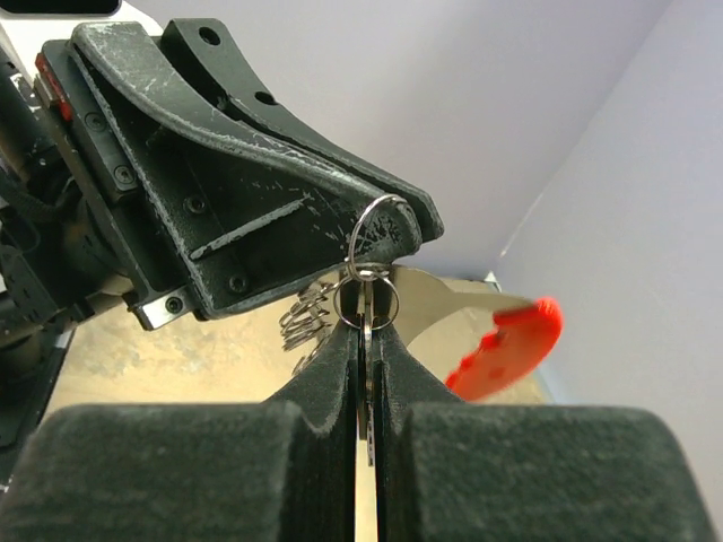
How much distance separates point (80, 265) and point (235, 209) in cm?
13.7

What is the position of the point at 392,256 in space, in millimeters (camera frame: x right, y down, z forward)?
(6, -5, 116)

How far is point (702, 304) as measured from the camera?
22.02 inches

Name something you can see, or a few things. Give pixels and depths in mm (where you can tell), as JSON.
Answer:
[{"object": "keys", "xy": [364, 311], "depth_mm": 132}, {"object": "keyring", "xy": [508, 344]}]

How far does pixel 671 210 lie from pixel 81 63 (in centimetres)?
69.7

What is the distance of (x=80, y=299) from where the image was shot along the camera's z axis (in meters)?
0.248

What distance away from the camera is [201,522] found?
0.095 feet

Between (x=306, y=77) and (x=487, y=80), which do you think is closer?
(x=306, y=77)

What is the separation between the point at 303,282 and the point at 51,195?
16.7 cm

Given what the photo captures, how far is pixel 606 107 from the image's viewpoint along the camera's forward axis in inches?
28.99

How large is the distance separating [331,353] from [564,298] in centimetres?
75.3

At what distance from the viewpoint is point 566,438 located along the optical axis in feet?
0.106

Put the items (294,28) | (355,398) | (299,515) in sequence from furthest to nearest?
(294,28)
(355,398)
(299,515)

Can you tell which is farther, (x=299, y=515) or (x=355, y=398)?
(x=355, y=398)

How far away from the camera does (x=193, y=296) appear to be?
151 millimetres

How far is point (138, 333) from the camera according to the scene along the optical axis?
597 mm

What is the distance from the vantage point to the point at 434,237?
0.393 ft

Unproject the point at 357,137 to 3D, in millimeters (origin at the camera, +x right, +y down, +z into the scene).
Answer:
(-18, -222, 706)
